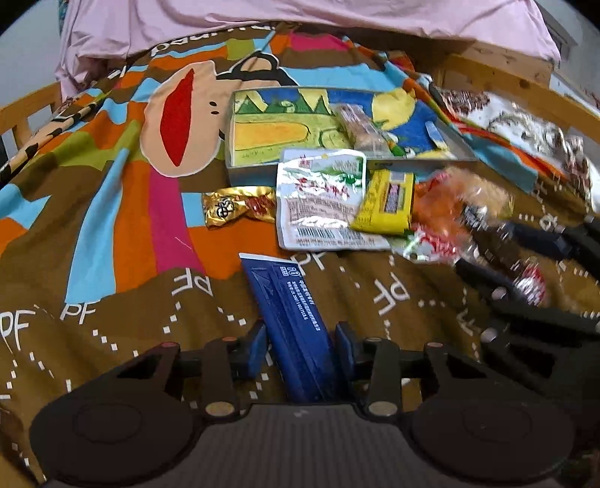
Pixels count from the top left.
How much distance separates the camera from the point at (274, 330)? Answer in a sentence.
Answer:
The point at (274, 330) appears at a camera distance of 14.5cm.
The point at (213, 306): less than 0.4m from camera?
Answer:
yep
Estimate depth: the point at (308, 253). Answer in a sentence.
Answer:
The estimated depth of the point at (308, 253) from the camera is 22.7cm.
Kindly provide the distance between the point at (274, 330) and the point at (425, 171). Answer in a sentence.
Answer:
From the point at (274, 330) to the point at (425, 171) it is 30.4cm.
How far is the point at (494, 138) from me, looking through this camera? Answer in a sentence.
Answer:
The distance from the camera to the point at (494, 138) is 35.2cm.
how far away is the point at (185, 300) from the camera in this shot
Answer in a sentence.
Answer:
The point at (185, 300) has a depth from the camera of 16.7cm.
